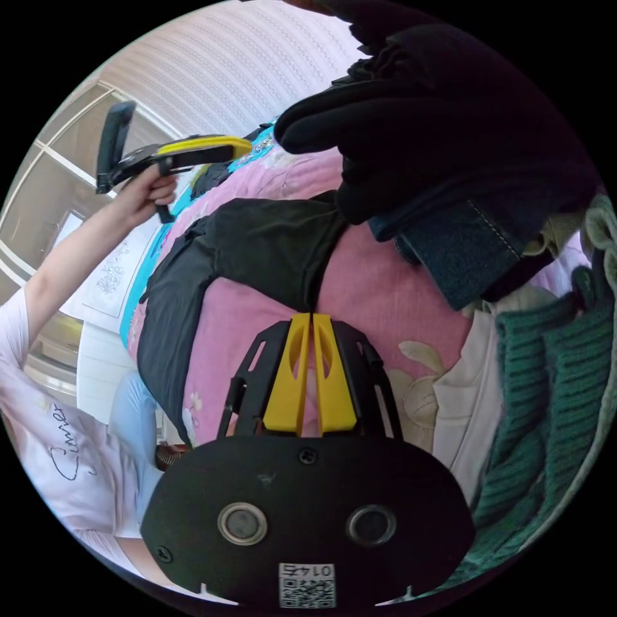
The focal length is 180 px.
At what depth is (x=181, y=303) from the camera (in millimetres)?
329

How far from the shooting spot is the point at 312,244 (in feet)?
0.630

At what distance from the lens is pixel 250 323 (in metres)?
0.201

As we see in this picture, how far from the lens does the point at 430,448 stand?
8.7 cm

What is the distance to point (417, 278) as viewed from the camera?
13.0cm

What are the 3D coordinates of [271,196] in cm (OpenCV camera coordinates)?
(-6.8, -22.2, 29.9)

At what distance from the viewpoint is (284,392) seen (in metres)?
0.070

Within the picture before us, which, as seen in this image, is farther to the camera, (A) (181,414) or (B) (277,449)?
(A) (181,414)

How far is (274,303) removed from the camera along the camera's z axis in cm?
19.4

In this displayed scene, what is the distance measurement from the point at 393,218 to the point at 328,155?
0.918 ft

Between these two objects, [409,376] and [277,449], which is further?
[409,376]

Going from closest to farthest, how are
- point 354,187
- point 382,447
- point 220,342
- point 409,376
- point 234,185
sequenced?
1. point 382,447
2. point 354,187
3. point 409,376
4. point 220,342
5. point 234,185

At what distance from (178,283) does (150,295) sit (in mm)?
263

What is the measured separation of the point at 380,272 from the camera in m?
0.148

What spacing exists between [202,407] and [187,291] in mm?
239

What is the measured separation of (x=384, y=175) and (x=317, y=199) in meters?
0.173

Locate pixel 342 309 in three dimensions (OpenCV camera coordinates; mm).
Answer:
(30, -4, 154)

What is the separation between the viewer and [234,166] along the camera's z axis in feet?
1.992

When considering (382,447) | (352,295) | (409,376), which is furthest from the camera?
(352,295)

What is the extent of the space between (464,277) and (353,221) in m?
0.077

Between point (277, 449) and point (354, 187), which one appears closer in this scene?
point (277, 449)

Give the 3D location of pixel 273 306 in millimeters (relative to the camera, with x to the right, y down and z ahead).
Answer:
(-37, -8, 193)

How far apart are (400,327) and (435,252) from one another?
0.060 metres
